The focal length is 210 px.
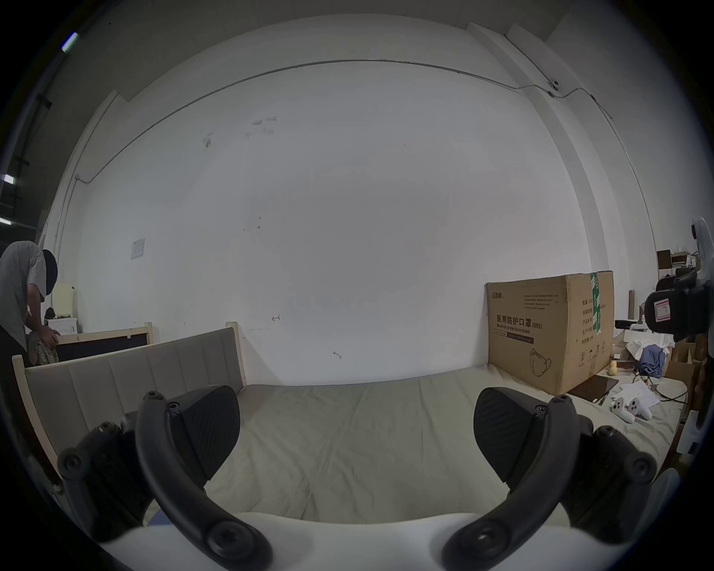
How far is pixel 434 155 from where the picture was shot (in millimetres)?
1180

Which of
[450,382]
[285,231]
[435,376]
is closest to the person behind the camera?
[450,382]

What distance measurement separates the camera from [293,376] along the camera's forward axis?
1.119m

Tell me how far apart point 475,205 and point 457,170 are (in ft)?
0.893

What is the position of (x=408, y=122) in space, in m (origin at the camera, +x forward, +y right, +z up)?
(1.195, 0.367, 1.184)

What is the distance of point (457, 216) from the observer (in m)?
1.162

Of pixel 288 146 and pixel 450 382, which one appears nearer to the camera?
pixel 450 382

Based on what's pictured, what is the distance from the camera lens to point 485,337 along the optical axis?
1133mm

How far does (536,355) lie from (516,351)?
155 millimetres

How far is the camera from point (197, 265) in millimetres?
1150

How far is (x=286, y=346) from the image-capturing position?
1.130 metres

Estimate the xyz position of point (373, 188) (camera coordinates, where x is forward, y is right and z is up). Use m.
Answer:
(1.174, 0.093, 0.584)

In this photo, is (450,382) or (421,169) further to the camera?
(421,169)

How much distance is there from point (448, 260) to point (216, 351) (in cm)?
134.4

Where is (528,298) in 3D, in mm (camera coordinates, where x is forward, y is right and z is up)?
(779, 797, -55)

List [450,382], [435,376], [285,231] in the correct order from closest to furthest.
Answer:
[450,382] < [435,376] < [285,231]

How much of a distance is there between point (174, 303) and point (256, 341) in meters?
0.734

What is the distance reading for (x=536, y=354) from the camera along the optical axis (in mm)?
704

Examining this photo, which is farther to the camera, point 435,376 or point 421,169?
point 421,169

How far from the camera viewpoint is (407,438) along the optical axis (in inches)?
22.02

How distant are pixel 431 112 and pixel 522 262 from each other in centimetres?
130.0

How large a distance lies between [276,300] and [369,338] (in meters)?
0.567

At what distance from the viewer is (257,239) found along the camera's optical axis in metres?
1.160
